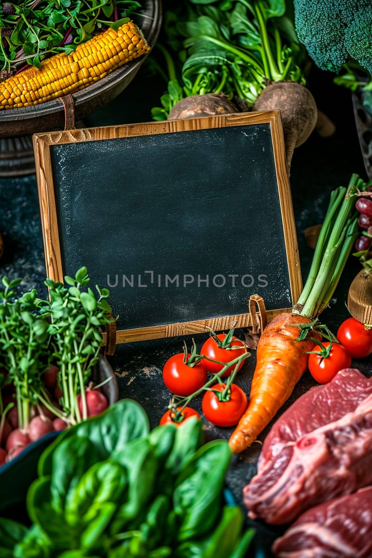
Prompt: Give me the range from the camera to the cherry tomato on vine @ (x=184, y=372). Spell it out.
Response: sixty centimetres

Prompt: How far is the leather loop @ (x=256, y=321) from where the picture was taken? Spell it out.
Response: sixty-four centimetres

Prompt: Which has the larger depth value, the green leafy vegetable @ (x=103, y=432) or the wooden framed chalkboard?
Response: the wooden framed chalkboard

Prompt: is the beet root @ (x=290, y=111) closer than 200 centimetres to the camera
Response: yep

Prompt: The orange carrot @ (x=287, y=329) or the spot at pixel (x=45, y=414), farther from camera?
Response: the orange carrot @ (x=287, y=329)

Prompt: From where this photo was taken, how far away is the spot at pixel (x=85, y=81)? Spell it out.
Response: sixty-six centimetres

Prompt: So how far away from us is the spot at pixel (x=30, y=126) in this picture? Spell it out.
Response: sixty-five centimetres

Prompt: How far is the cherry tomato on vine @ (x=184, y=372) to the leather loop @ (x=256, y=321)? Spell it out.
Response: eight centimetres

